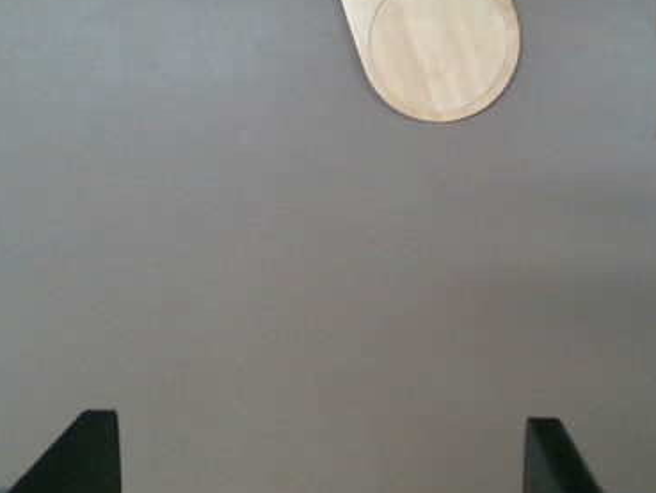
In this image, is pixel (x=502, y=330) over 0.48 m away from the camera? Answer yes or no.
yes
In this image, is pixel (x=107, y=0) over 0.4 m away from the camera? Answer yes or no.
yes
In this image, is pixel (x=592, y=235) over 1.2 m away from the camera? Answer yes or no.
no
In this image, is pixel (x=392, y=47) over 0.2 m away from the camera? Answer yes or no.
yes
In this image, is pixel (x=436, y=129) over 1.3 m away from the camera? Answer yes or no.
no
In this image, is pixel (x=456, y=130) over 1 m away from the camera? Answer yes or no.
no
